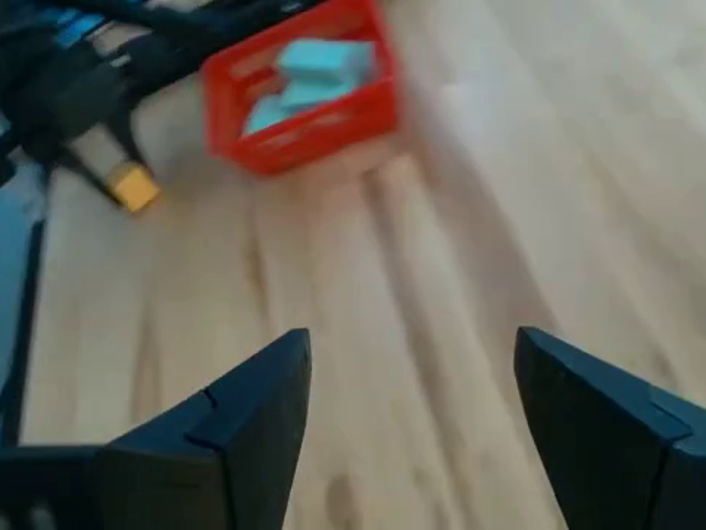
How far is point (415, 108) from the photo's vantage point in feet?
1.255

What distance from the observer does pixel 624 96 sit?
0.320m

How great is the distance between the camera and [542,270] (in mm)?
290

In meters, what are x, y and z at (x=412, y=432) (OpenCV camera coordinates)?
(0.035, 0.098, 0.278)

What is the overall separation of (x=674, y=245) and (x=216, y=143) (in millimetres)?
317

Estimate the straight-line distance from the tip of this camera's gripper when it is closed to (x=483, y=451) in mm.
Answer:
183

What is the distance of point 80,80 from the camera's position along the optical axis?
32.2 cm

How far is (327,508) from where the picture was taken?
0.909 feet

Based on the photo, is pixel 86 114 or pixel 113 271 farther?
pixel 113 271

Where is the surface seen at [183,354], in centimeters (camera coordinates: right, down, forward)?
(-12.7, 6.7, 36.2)

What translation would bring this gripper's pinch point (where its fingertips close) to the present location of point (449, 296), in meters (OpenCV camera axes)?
(0.047, 0.002, 0.197)

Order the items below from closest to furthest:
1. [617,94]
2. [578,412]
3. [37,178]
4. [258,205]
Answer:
[578,412] → [617,94] → [258,205] → [37,178]

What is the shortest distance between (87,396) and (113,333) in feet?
0.169

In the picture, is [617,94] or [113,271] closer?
[617,94]

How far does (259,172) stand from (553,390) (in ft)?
1.126

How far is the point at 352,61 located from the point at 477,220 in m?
0.170

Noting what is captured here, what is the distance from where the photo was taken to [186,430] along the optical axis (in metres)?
0.063

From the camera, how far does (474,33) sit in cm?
39.5

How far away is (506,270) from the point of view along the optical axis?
0.299 m

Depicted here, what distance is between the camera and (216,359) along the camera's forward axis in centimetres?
34.8

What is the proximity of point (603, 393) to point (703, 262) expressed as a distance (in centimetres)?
24.9

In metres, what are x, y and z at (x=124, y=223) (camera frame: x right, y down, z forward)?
(-0.212, -0.039, 0.449)

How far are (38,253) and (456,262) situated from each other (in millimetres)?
408

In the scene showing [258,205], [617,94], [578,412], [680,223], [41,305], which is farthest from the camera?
[41,305]

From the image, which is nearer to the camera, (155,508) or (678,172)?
(155,508)

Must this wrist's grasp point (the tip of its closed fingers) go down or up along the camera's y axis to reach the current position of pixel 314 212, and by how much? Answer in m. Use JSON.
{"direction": "up", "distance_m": 0.060}

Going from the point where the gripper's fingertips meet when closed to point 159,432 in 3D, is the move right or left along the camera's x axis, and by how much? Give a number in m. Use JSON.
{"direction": "left", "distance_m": 0.040}
